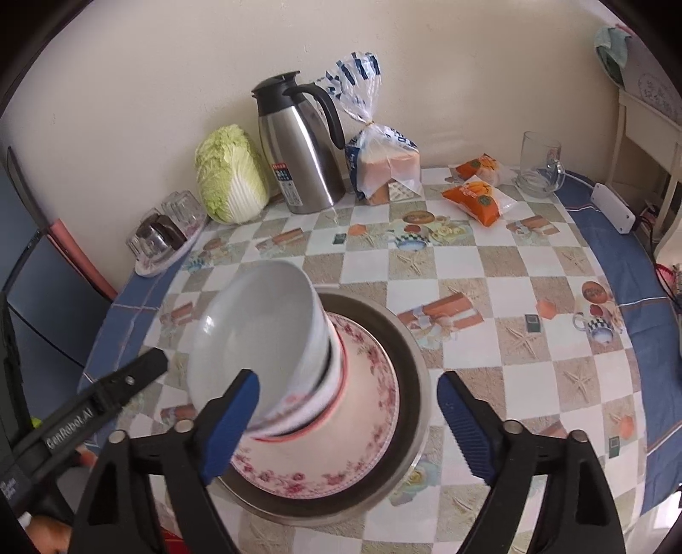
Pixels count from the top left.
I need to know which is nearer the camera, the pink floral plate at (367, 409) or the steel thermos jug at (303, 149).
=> pink floral plate
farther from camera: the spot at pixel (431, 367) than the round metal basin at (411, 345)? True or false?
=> True.
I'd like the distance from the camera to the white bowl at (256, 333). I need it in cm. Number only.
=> 18.0
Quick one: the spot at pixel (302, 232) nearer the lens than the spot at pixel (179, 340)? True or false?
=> False.
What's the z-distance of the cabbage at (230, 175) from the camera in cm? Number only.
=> 41.8
